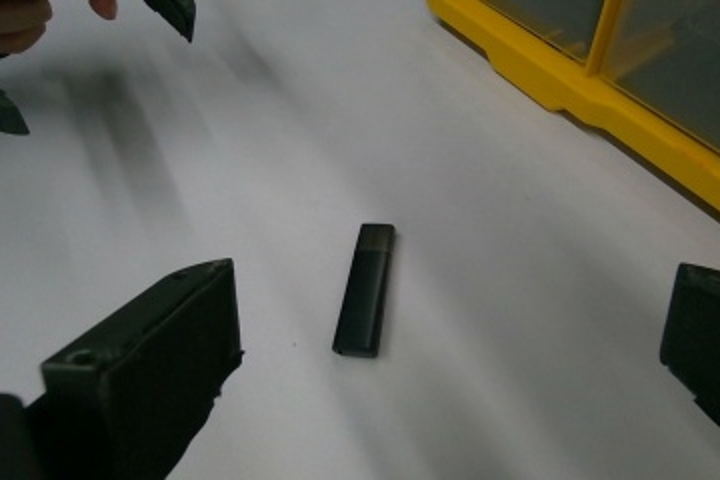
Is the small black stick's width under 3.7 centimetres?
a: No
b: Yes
b
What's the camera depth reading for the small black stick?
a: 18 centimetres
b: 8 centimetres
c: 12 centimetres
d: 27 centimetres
a
